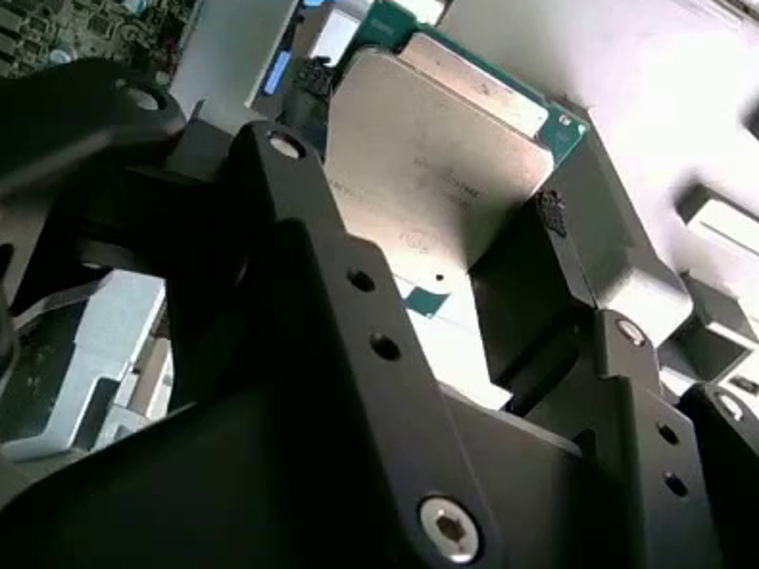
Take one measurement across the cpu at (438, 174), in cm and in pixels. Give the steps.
Actual size ~ 4.3 cm
Edges: (333, 89), (500, 225)
Size in the image = sqrt((500 - 333)**2 + (225 - 89)**2) = 215 px
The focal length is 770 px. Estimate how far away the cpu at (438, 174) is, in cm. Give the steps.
Distance = focal length * actual size / size in the image = 770 * 4.3 / 215 = 15.4 cm
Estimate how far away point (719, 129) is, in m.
0.34
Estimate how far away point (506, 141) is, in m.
0.14
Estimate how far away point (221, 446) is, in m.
0.07
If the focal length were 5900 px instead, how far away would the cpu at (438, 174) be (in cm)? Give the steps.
Distance = focal length * actual size / size in the image = 5900 * 4.3 / 215 = 118.0 cm
